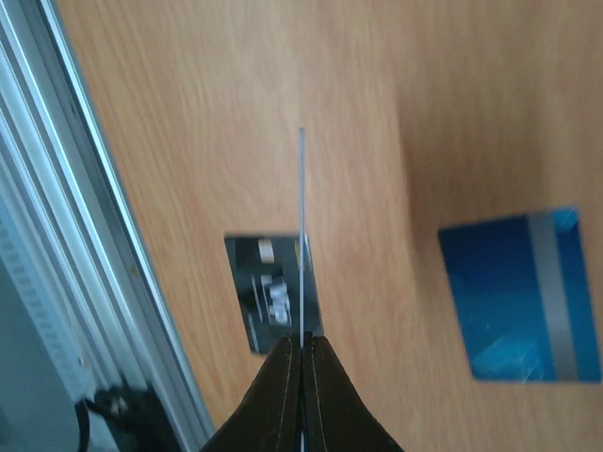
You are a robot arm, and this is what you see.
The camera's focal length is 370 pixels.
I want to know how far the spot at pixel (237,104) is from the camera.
184mm
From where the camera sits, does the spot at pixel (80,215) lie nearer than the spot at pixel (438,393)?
no
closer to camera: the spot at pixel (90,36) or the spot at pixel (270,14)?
the spot at pixel (270,14)
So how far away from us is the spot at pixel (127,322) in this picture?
279mm
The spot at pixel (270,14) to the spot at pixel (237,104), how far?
44mm
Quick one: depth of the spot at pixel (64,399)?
381mm
